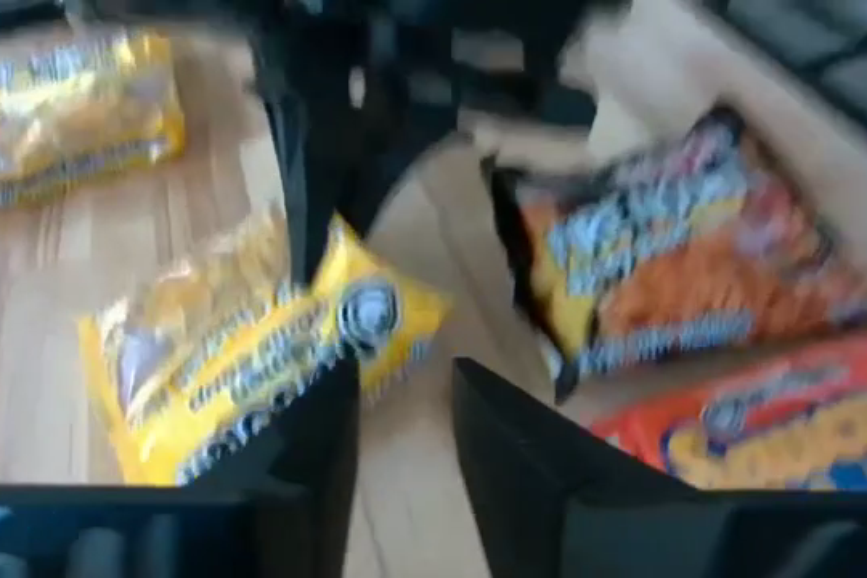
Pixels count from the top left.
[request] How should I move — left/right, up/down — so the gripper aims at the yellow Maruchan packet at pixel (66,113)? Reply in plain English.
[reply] Shift it 18.1 centimetres left and 5.2 centimetres up.
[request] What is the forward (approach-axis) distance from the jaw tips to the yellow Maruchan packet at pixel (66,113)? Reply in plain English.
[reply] 21.5 centimetres in the pointing direction.
